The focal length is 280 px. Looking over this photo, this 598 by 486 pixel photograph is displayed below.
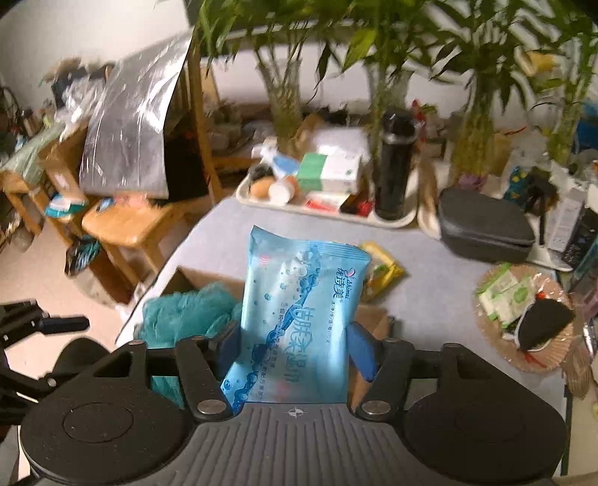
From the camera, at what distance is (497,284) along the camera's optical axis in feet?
1.311

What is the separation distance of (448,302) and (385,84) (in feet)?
1.445

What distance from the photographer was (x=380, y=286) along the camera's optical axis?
450 mm

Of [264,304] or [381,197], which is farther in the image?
[381,197]

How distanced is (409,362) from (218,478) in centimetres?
6.5

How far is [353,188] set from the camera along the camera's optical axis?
1.853 feet

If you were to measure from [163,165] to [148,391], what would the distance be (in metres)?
0.749

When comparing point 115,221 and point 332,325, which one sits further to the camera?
point 115,221

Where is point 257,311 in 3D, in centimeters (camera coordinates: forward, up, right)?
(14.1, -2.6, -1.9)

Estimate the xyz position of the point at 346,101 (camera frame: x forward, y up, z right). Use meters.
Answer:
(0.962, 0.620, 0.201)

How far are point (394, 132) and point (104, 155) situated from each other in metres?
0.866

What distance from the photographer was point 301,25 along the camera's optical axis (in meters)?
0.440

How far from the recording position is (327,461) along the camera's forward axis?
42mm

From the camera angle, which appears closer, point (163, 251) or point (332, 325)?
point (332, 325)

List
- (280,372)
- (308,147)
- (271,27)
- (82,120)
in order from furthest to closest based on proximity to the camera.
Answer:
(82,120) → (308,147) → (271,27) → (280,372)

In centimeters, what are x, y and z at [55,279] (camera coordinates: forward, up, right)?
(127.6, -11.9, -149.3)

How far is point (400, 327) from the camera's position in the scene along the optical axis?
41.9 cm

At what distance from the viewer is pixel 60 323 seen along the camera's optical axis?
0.191 meters

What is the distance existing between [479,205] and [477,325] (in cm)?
24.1

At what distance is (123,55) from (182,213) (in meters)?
1.297

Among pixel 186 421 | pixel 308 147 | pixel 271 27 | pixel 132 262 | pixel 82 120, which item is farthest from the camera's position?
pixel 132 262

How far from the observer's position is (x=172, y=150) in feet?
2.497

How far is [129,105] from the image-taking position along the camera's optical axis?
0.664m
